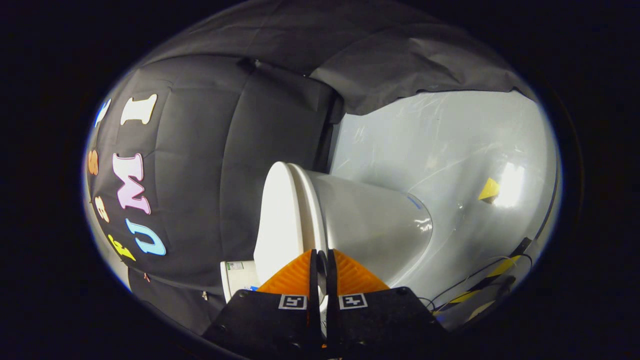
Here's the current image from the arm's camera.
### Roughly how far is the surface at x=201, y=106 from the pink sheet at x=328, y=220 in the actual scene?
I can't tell, because I don't see any pink sheet.

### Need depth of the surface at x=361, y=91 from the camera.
approx. 0.62 m

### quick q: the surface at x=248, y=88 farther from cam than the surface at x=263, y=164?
no

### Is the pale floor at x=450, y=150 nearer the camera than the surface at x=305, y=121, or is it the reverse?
the pale floor at x=450, y=150

